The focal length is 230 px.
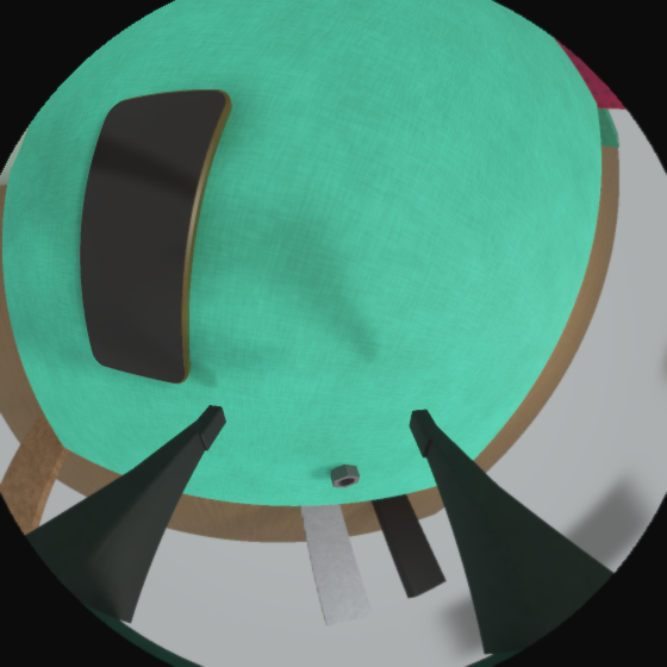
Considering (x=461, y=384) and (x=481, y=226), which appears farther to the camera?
(x=461, y=384)

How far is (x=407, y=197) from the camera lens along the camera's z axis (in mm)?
101

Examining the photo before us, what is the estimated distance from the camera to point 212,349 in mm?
117

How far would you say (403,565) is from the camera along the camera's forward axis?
1377mm

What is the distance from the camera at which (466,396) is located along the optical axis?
192mm

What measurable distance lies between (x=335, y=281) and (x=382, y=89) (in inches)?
4.48

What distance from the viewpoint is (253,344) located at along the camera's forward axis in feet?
0.399

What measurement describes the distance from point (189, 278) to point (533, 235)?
0.244 meters

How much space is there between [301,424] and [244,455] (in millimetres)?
63

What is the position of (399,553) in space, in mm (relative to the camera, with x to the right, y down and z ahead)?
(677, 2252, 1512)

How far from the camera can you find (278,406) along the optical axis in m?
0.146

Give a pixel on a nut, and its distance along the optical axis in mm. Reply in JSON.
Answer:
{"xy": [344, 473], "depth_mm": 189}

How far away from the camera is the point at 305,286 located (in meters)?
0.113

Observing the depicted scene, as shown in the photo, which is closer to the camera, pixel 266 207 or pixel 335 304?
pixel 266 207

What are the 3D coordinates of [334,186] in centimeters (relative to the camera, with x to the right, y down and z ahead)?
(0.0, -6.9, 9.3)

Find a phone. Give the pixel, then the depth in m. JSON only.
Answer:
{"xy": [147, 228], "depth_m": 0.073}

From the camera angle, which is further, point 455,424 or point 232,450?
point 455,424

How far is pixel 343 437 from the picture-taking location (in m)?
0.176

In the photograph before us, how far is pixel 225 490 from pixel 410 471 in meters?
0.221
